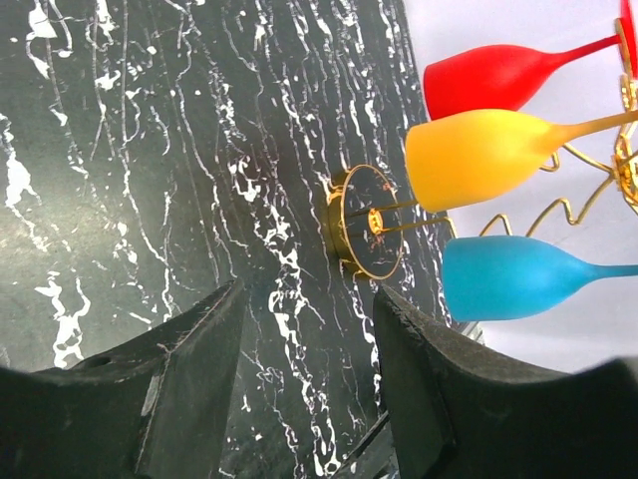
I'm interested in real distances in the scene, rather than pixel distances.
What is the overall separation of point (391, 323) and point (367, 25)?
25.41 inches

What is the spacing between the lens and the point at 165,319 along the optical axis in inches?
11.73

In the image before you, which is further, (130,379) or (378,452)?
(378,452)

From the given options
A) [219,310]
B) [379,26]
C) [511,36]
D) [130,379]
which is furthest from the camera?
[511,36]

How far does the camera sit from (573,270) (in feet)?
1.034

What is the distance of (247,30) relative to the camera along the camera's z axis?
0.411m

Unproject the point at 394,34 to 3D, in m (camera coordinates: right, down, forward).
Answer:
(0.152, -0.381, 0.712)

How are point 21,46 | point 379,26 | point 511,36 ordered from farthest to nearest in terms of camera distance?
point 511,36
point 379,26
point 21,46

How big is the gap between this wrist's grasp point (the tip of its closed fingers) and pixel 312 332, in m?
0.289

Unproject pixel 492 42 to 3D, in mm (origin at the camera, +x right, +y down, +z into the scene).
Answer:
(342, -376, 728)

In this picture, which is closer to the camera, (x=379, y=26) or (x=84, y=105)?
(x=84, y=105)

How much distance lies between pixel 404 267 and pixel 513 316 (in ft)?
0.916

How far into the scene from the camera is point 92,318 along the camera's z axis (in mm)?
258

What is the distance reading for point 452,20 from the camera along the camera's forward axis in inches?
30.22

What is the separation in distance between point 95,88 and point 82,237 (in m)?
0.109

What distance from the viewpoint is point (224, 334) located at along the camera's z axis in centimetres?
11.8

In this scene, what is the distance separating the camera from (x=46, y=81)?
255 millimetres

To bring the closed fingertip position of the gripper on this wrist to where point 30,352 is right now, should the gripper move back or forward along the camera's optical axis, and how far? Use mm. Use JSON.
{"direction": "forward", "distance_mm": 80}

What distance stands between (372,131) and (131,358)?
569 millimetres

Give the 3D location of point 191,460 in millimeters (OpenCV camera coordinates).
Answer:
(-27, 49, 87)

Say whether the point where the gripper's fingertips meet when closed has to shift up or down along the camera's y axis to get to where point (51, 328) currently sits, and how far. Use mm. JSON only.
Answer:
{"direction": "down", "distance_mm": 35}

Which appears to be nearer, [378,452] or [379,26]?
[378,452]

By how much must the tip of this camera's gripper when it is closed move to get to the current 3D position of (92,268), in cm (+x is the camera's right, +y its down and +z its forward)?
(-14.6, -0.1, 11.3)

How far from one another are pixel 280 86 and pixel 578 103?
21.20 inches

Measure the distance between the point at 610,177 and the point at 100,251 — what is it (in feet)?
1.431

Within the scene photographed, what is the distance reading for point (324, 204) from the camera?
475 millimetres

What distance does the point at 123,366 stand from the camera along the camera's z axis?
0.070 metres
